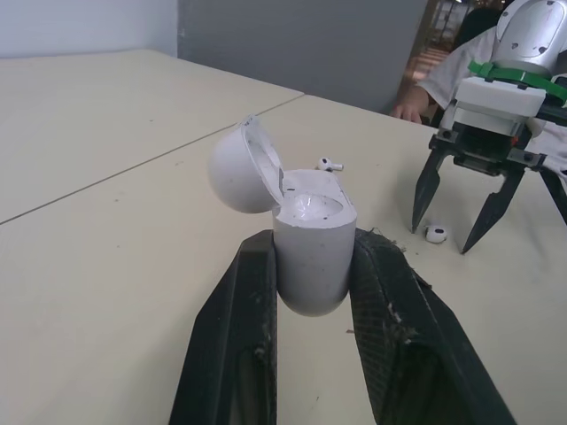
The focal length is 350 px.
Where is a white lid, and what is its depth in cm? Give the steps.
Location: (244, 166)
Opposite edges: (227, 136), (265, 211)
Apparent span = sqrt((265 - 227)^2 + (211 - 136)^2) = 84 px
Real span: about 1.9 cm
Distance from the camera = focal length * real span / apparent span = 350 * 1.9 / 84 = 7.9 cm
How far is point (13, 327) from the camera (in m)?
0.166
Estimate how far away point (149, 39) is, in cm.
78.9
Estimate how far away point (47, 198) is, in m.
0.256
